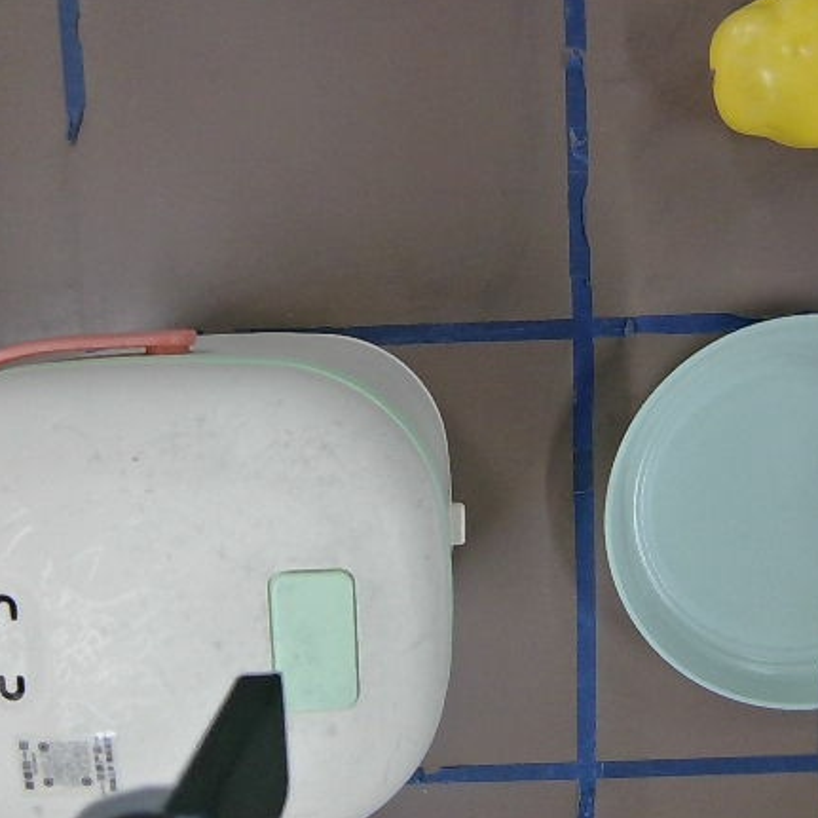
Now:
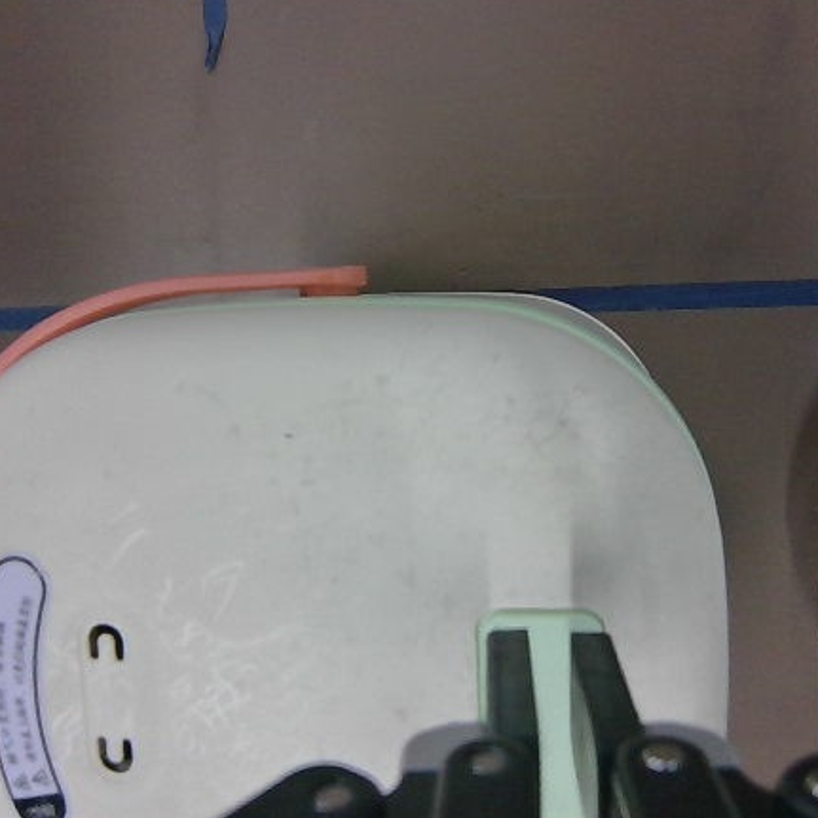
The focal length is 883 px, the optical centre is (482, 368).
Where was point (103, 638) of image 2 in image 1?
[1, 605]
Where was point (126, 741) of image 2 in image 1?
[19, 677]
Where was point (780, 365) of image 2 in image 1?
[539, 385]
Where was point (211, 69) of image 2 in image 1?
[73, 143]
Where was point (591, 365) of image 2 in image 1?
[345, 406]
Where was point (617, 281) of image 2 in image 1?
[413, 321]
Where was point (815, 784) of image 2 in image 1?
on the gripper
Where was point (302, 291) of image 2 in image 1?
[147, 349]
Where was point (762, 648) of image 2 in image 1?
[530, 604]
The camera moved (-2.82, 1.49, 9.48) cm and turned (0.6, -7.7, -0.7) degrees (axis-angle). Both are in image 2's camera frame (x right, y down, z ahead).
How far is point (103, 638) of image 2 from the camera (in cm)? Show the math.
Match in image 1: (1, 605)
Lens distortion: small
With the camera's turn undone = (1, 605) rotated by (-0.6, 7.7, 0.7) degrees = (141, 595)
Shift in y = 595 - 638 = -43 px
Pixels from centre = 595 - 368 = 227 px
Depth = (focal length * move down - pixels from centre * move ahead) / shift = (883 * 1.49 - 227 * 9.48) / (-43) = (1315.67 - 2151.96) / (-43) = -836.29 / (-43) = 19.4 cm
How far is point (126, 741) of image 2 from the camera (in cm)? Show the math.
Match in image 1: (19, 677)
Lens distortion: small
With the camera's turn undone = (19, 677) rotated by (-0.6, 7.7, 0.7) degrees = (156, 664)
Shift in y = 664 - 741 = -77 px
Pixels from centre = 664 - 368 = 296 px
Depth = (focal length * move down - pixels from centre * move ahead) / shift = (883 * 1.49 - 296 * 9.48) / (-77) = (1315.67 - 2806.08) / (-77) = -1490.41 / (-77) = 19.4 cm
